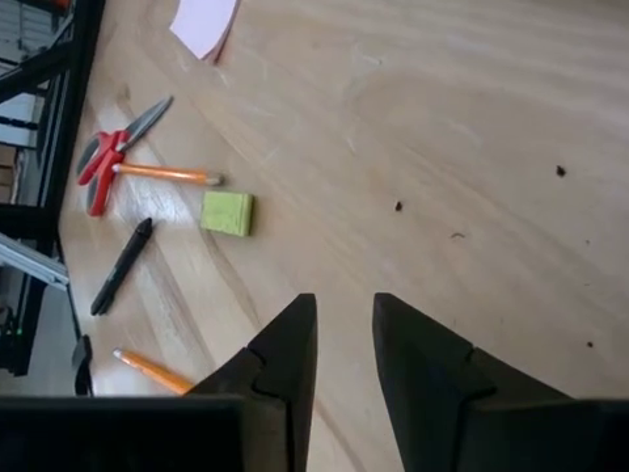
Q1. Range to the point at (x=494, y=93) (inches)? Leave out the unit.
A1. 4.5

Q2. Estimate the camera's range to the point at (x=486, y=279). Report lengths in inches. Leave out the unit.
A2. 4.5

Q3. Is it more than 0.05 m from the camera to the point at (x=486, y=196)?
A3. yes

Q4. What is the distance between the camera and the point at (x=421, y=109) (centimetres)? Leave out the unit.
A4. 13.3

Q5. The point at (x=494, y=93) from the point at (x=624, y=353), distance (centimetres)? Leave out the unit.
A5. 7.0

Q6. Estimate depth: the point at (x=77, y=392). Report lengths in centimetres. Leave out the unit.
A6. 39.8

